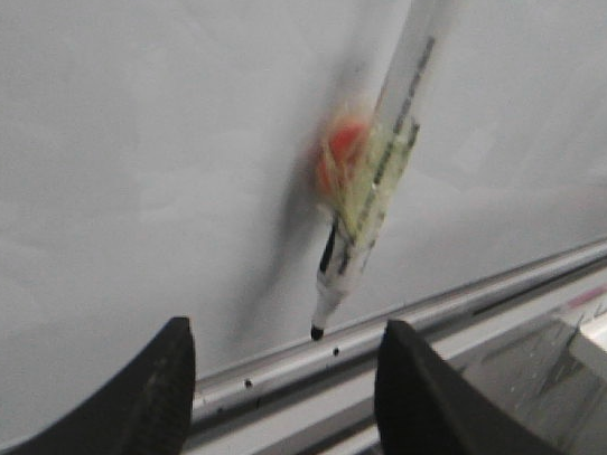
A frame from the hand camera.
Q: Of the two, the spot at pixel (x=82, y=406) and the spot at pixel (x=329, y=30), which is closest to the camera?
A: spot at pixel (x=82, y=406)
Q: Identify the one closer to the camera: the spot at pixel (x=180, y=189) or the spot at pixel (x=485, y=429).
A: spot at pixel (x=485, y=429)
Q: Distance of the spot at pixel (x=129, y=265) from the lens, in centimeters? Digits only.
A: 15.5
Q: what depth is the spot at pixel (x=41, y=278) at
I need it in centimeters. Digits only.
A: 13.9
Q: How far is the spot at pixel (x=166, y=420) away from the spot at pixel (x=129, y=265), in centimeters? Digits only.
A: 8.0
Q: How far into the scene is the spot at pixel (x=166, y=420), counting from the camera, in centimeters? Digits only.
A: 8.2
Q: I want to know how far the spot at pixel (x=82, y=406) is from the spot at pixel (x=485, y=429). I need it in centimeters. Digits only.
A: 5.6
